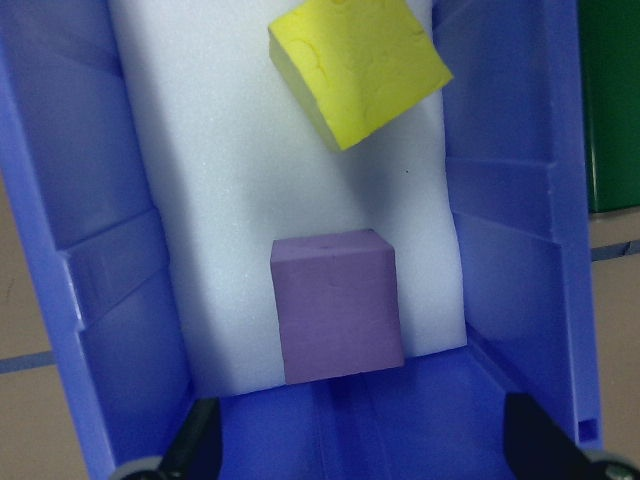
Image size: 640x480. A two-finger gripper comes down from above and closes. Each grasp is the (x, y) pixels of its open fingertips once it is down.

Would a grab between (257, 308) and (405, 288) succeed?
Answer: Yes

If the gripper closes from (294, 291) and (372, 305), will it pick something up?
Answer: No

